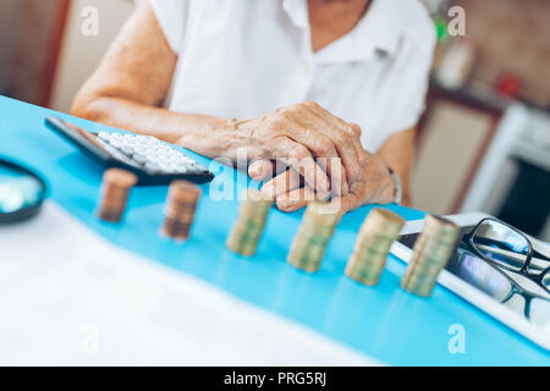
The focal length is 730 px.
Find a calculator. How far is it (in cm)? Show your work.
Location: (133, 154)
Edge pixels: (45, 124), (212, 179)
Span in pixels = √((212 − 45)² + (179 − 124)²) = 176 px
Physical span ≈ 14.9 cm
Distance = focal length × physical span / span in pixels = 730 × 14.9 / 176 = 61.8 cm
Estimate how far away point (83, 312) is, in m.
0.445
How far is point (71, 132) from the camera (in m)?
0.616
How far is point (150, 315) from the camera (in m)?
0.455
